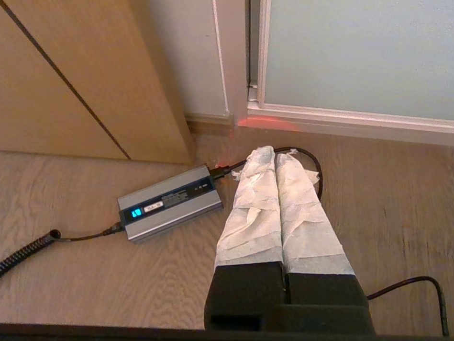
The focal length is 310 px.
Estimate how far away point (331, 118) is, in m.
0.740
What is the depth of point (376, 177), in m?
0.741
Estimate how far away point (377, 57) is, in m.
0.566
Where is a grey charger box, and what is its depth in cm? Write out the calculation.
Location: (157, 207)
Edge pixels: (121, 223), (214, 186)
Size in pixels = sqrt((214 - 121)^2 + (223 - 186)^2) = 100 px
Real size ≈ 21.0 cm
Depth = focal length * real size / size in pixels = 310 * 21.0 / 100 = 65.1 cm
